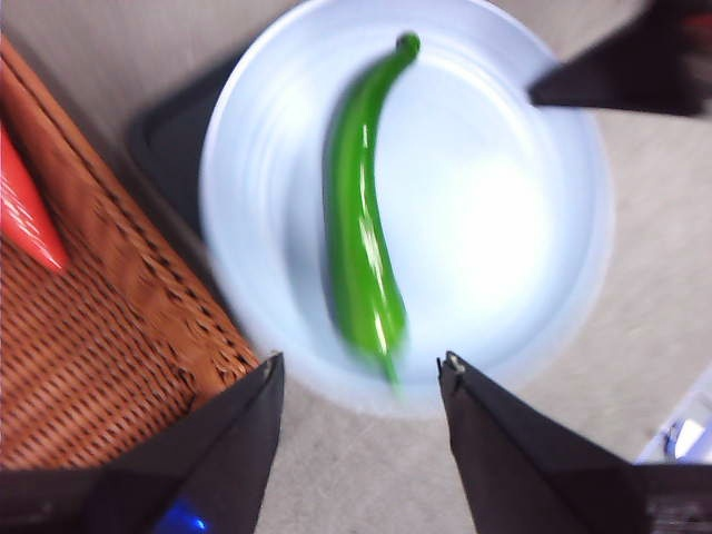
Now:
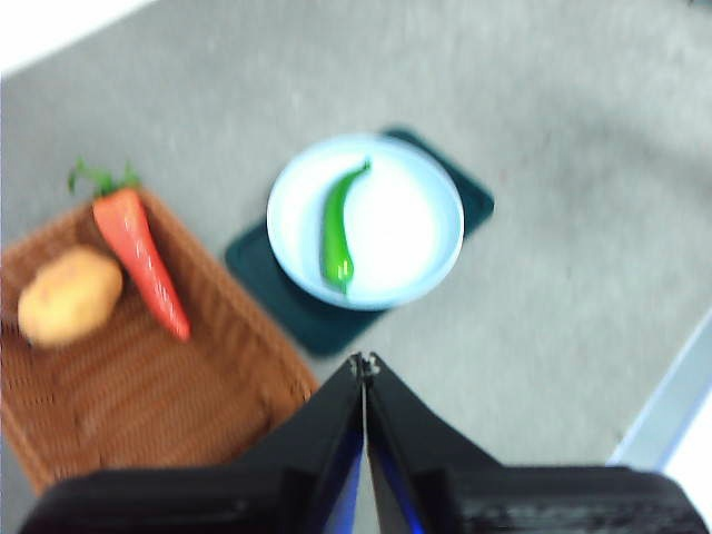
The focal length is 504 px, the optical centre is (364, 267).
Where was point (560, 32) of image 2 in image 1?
out of view
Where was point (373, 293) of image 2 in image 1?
hidden
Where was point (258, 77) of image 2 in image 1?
out of view
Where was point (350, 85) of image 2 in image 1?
out of view
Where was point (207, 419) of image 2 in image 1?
[95, 395]
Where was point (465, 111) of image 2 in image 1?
out of view
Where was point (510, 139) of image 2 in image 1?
out of view
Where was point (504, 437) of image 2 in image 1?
hidden
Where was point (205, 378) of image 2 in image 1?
[92, 332]
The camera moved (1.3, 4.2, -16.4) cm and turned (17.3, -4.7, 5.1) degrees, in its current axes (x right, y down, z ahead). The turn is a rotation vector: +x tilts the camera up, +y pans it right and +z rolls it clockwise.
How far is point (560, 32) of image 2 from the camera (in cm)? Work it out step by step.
Same point in image 1: out of view, so can't triangulate
Depth by eye ≈ 72.0 cm
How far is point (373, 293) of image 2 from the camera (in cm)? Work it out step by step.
Same point in image 1: hidden, so can't triangulate
Depth by eye ≈ 50.7 cm
